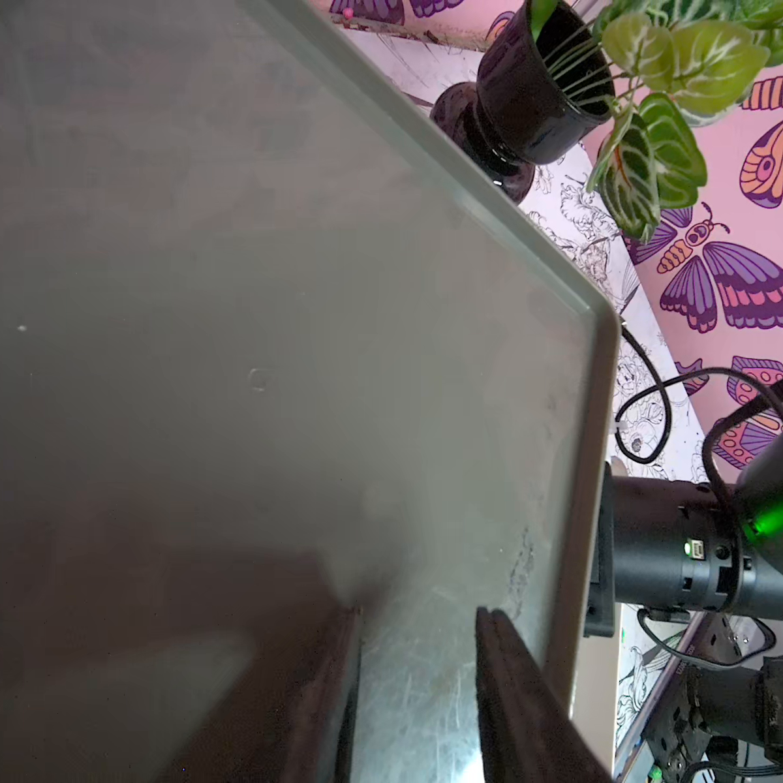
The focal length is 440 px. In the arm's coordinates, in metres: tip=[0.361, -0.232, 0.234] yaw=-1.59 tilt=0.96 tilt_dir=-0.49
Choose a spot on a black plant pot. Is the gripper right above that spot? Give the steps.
Black plant pot: pixel (534, 102)
Going straight down, the gripper lands at: (391, 623)
Gap right in the picture: about 0.124 m
Gap up in the picture: about 0.281 m
Picture right, in the arm's axes = (cos(yaw), sin(yaw)) = (cos(-1.59), sin(-1.59)) = (-0.019, -1.000)
Picture up, in the arm's axes = (-sin(yaw), cos(yaw)) = (1.000, -0.019)
Move = gap right * picture right + gap up * picture up = 0.124 * (-0.019, -1.000) + 0.281 * (1.000, -0.019) = (0.279, -0.129) m
Target = tip + move = (0.361, -0.232) + (0.279, -0.129) = (0.640, -0.361) m
Length of the move = sqrt(0.279^2 + (-0.129)^2) = 0.307 m
Lined up (within 0.02 m)? 0.307 >= 0.02, so no
